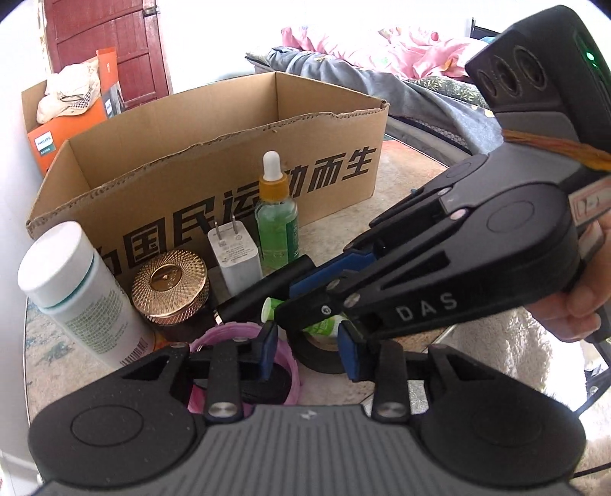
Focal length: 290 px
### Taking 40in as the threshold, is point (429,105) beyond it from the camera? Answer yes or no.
No.

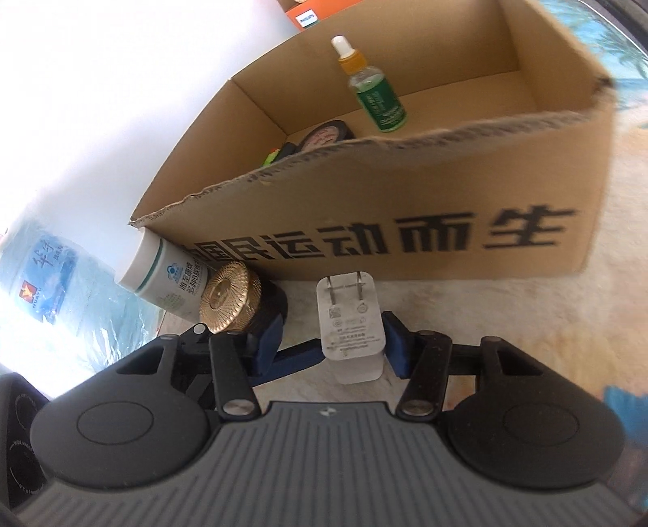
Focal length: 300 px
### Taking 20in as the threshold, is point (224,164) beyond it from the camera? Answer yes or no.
No.

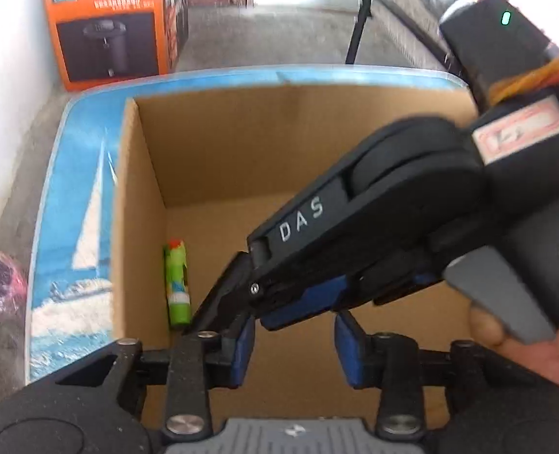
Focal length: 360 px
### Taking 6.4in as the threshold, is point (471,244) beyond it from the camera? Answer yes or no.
No.

